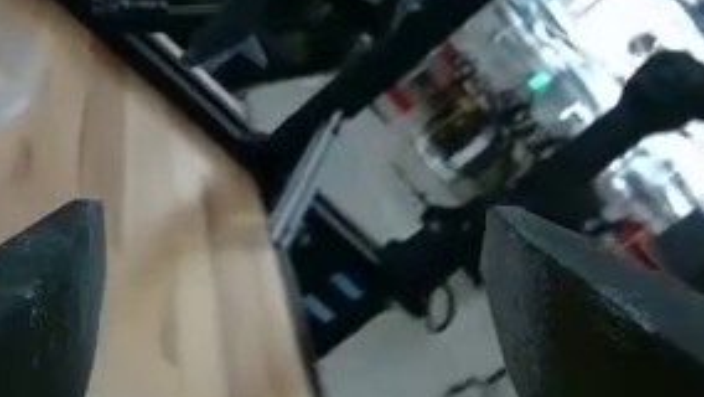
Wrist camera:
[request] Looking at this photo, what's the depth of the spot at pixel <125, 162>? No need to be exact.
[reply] approximately 59 centimetres
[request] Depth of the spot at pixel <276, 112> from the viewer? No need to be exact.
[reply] approximately 91 centimetres
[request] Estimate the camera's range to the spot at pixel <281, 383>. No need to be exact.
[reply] approximately 56 centimetres
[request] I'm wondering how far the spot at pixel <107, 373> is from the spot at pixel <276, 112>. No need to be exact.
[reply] approximately 54 centimetres
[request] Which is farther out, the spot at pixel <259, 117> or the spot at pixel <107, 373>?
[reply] the spot at pixel <259, 117>
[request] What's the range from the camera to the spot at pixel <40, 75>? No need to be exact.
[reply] approximately 56 centimetres
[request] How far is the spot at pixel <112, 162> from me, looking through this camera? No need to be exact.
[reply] approximately 57 centimetres
